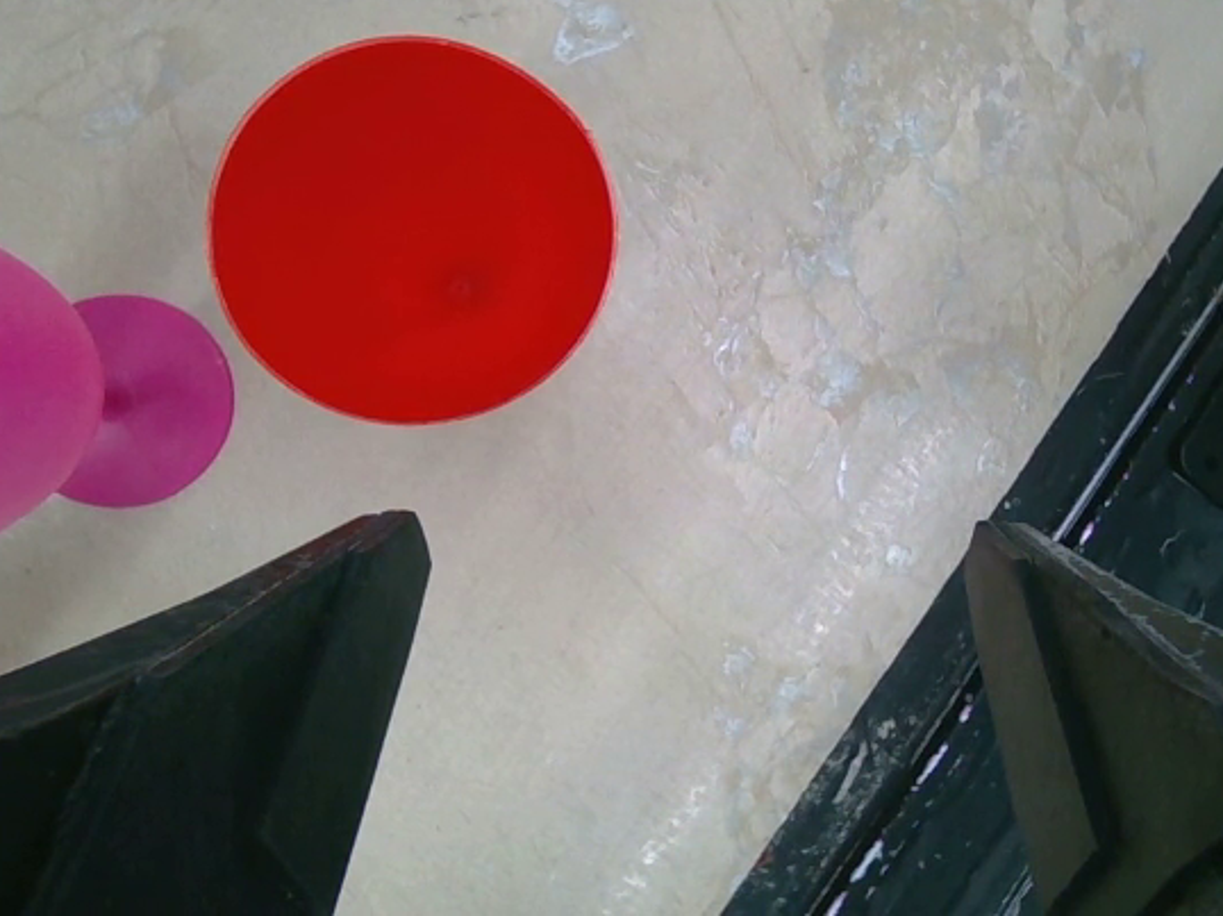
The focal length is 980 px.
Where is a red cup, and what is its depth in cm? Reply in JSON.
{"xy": [412, 221], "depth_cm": 27.4}
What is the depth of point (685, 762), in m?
0.377
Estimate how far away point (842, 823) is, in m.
0.388
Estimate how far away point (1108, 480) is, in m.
0.415
